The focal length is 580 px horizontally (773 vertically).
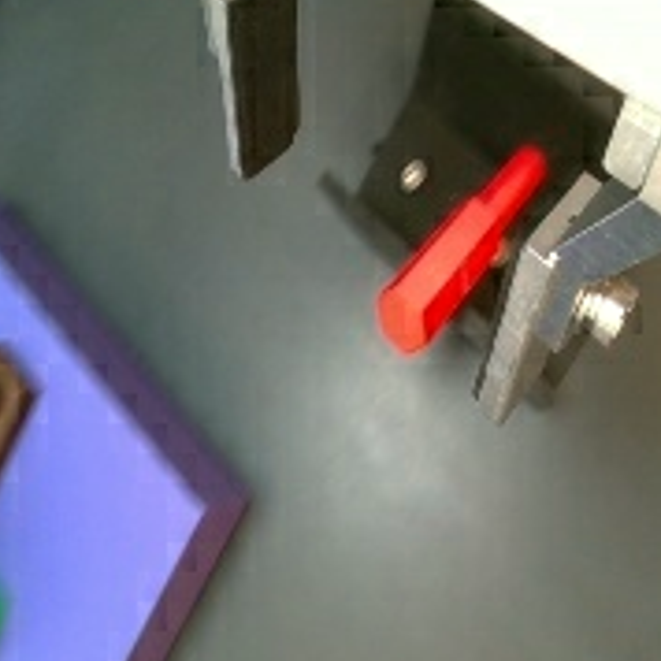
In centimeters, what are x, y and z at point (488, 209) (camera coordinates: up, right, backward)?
(3.7, 6.5, -23.9)

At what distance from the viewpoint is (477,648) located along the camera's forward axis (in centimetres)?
27.0

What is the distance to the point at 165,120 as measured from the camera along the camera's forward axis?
0.34 metres

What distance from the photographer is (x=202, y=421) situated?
1.058 feet

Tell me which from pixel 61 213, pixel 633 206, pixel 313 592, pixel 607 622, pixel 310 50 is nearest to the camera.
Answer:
pixel 633 206

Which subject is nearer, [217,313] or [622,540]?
[622,540]

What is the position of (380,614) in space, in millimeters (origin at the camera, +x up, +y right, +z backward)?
(-106, 25, -285)

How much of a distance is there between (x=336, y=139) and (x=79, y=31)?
7.14 inches

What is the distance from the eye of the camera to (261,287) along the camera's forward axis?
31.8 centimetres

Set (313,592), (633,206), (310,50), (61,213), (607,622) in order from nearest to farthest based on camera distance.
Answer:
(633,206)
(607,622)
(313,592)
(310,50)
(61,213)

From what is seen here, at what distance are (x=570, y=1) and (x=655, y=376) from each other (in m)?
0.22

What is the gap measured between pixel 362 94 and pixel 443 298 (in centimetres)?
13.0

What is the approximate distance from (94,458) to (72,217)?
0.445 ft

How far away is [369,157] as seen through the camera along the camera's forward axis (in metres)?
0.31

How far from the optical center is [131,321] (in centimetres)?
34.1

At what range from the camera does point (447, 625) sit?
0.28 m

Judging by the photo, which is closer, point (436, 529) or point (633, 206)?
point (633, 206)

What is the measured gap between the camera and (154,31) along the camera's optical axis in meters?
0.35

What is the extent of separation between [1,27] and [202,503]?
290 mm

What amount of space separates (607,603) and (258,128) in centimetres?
21.7

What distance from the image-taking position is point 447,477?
28.1cm

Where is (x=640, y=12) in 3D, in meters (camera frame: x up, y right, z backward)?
(0.027, 0.035, -0.066)

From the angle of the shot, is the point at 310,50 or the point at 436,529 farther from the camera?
the point at 310,50
